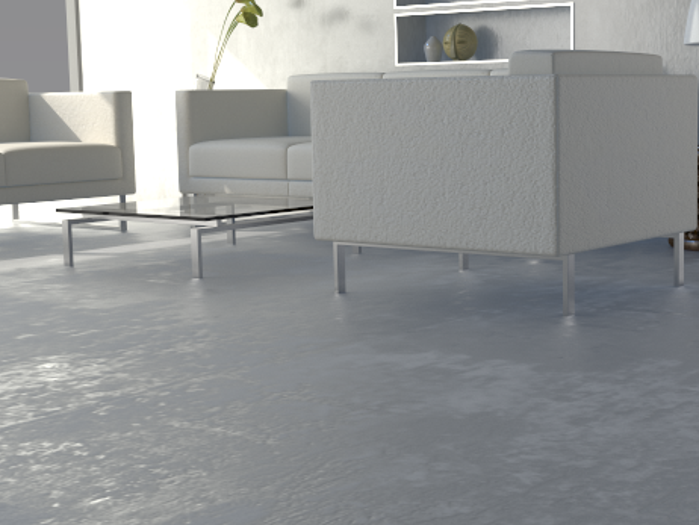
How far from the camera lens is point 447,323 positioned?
324cm

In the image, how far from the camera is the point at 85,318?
3.47 meters

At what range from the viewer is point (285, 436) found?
220cm

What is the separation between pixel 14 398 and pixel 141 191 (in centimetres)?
479

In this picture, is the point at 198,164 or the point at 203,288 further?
the point at 198,164

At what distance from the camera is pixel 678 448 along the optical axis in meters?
2.04

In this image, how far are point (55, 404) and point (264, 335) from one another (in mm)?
747

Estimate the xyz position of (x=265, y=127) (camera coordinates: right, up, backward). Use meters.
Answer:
(-0.38, 0.61, -6.10)

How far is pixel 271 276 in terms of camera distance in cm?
420

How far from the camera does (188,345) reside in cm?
304

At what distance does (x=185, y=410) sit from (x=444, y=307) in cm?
121

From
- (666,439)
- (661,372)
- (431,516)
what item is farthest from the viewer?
(661,372)

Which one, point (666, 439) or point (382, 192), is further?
point (382, 192)

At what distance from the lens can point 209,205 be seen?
4.64 m

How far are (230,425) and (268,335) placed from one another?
2.86 feet

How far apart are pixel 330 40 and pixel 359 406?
4096 mm

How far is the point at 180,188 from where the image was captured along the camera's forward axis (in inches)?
230

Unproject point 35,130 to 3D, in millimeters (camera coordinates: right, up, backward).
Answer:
(-1398, 588, -6116)

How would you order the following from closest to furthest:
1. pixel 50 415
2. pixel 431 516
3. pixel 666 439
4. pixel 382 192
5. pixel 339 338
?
pixel 431 516 < pixel 666 439 < pixel 50 415 < pixel 339 338 < pixel 382 192

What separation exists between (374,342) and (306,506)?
121 centimetres

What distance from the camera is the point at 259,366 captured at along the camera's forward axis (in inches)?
109

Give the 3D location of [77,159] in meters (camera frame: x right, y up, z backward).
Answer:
(-1.11, 0.42, -5.58)

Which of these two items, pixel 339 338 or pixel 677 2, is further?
pixel 677 2
